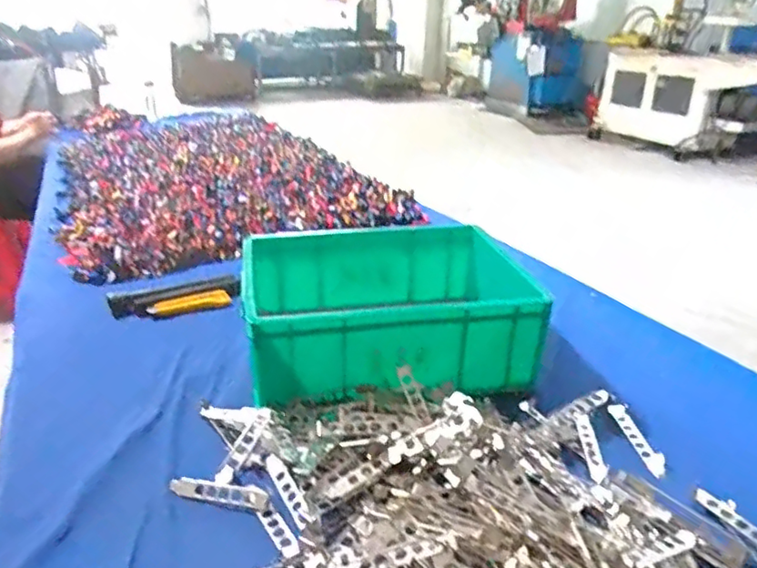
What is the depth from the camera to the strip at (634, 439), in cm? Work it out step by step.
Opposite edges: (613, 403), (664, 475)
Real span parallel to the image plane ≈ 10.9 cm
Span in the image = √((664 - 613)² + (475 - 403)²) = 88 px
Focal length ≈ 600 px
Depth = focal length · real span / span in the image = 600 · 10.9 / 88 = 74.3 cm
